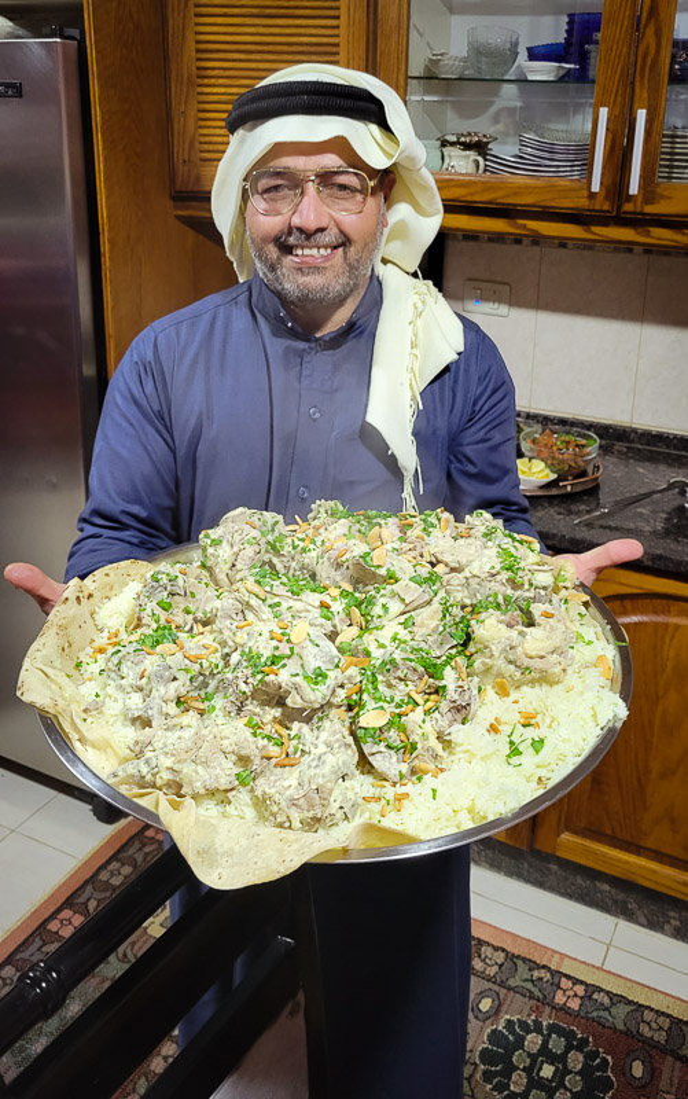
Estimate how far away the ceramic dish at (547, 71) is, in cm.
229.3
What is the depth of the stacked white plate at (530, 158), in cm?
232.2
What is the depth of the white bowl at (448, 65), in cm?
238.7
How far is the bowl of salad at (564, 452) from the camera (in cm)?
253.3
